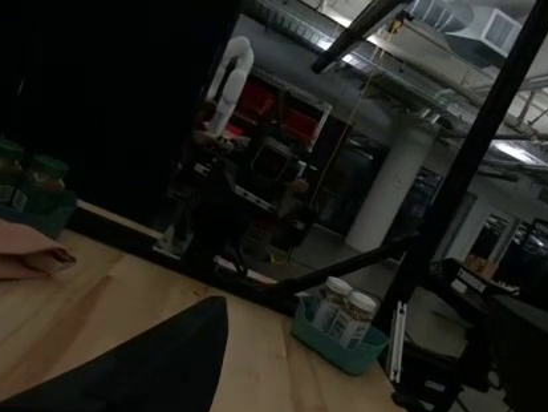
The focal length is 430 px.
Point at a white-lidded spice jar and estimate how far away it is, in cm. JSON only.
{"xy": [337, 290], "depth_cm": 70.6}
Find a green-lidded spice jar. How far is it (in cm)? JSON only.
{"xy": [40, 188], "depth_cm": 60.2}
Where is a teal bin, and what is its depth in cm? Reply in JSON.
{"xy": [352, 359], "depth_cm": 66.8}
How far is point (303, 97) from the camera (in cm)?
468.4
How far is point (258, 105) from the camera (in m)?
4.412
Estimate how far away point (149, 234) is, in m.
0.823
